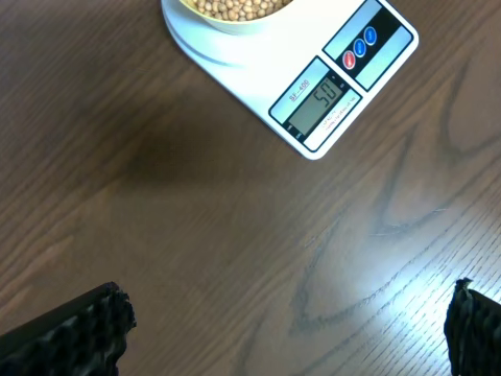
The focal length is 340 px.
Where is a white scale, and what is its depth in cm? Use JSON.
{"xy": [307, 69], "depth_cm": 29.6}
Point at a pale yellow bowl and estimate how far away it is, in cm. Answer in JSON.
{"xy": [238, 27], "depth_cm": 24.9}
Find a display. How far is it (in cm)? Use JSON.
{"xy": [326, 94], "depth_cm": 29.9}
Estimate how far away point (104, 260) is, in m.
0.310
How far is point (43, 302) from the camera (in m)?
0.309
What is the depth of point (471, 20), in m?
0.319
